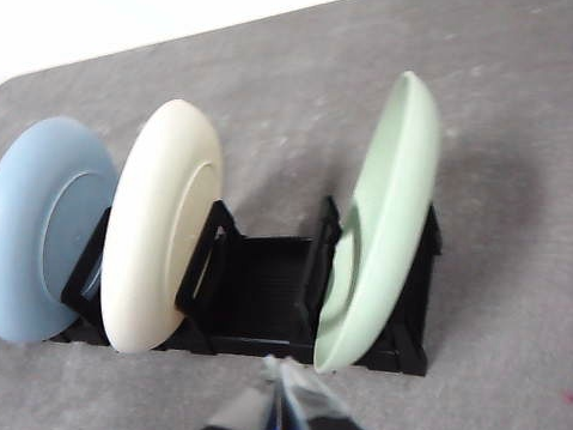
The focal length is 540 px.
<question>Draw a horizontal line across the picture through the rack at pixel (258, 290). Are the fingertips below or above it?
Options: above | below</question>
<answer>below</answer>
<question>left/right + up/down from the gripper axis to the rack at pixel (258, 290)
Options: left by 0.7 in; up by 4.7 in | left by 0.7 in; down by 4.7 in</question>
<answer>left by 0.7 in; down by 4.7 in</answer>
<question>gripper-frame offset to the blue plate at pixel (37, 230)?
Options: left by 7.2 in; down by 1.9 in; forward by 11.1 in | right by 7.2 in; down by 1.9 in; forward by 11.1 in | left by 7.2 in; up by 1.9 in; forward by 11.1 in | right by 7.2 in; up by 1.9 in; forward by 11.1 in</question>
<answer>left by 7.2 in; down by 1.9 in; forward by 11.1 in</answer>
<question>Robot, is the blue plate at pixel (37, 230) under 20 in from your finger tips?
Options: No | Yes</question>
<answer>Yes</answer>
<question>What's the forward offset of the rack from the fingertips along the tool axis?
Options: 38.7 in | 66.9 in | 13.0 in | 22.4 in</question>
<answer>13.0 in</answer>
